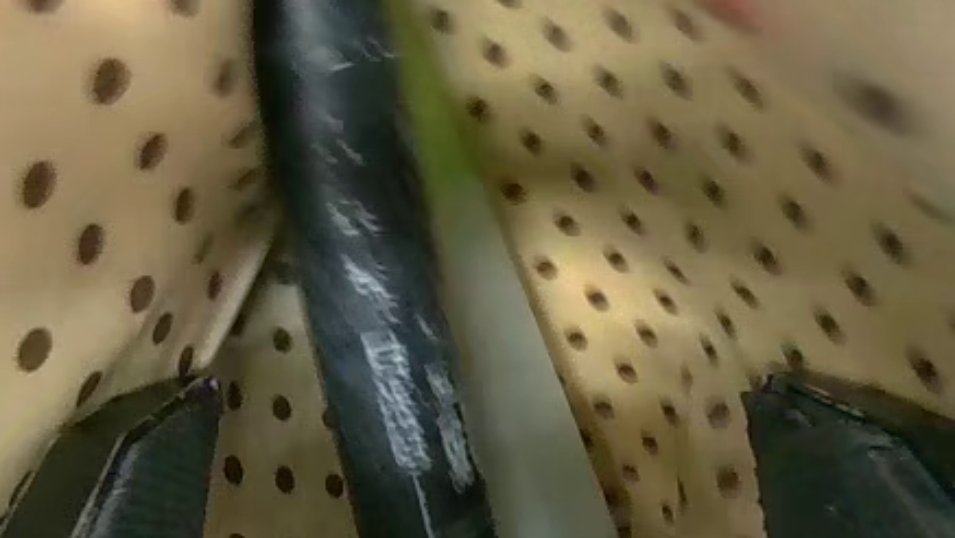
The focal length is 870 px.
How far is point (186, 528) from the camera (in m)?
0.09
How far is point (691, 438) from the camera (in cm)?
12.5
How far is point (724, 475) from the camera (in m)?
0.12
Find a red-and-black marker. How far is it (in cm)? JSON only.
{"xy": [342, 160], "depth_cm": 10.6}
